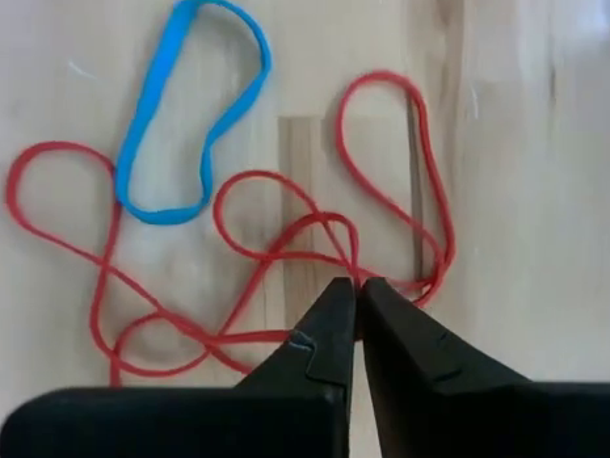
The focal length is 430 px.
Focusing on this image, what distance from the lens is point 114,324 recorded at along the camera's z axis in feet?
0.42

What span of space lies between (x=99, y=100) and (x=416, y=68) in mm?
103

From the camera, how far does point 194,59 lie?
0.444 feet

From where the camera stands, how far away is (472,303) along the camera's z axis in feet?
0.47

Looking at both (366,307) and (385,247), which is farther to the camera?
(385,247)

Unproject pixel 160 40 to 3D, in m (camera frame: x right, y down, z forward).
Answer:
(-0.044, -0.058, 0.133)

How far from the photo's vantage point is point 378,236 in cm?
14.0

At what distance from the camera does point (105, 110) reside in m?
0.13

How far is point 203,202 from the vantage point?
0.13 metres

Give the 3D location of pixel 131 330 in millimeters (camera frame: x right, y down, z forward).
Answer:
(-51, 30, 129)

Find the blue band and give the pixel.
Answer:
(197,113)

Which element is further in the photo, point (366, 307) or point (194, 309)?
point (194, 309)

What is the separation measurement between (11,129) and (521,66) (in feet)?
0.55

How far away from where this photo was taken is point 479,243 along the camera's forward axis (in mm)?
144

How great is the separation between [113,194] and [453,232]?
0.357 feet

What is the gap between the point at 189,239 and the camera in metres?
0.13

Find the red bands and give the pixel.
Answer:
(301, 252)

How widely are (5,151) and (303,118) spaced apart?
0.291 ft
